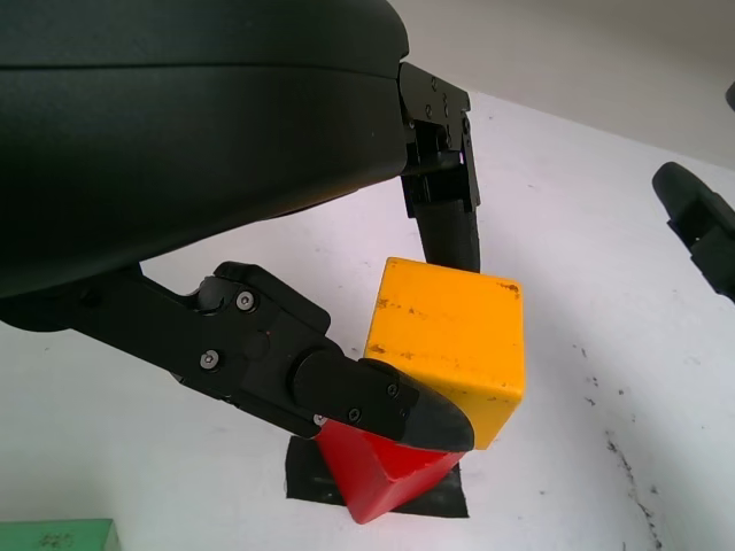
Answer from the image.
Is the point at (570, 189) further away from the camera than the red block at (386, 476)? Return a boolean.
true
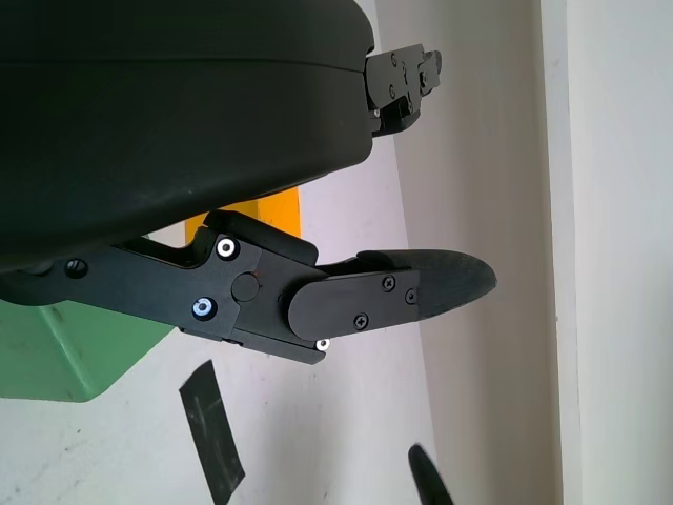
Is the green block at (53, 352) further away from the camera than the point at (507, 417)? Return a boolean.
false
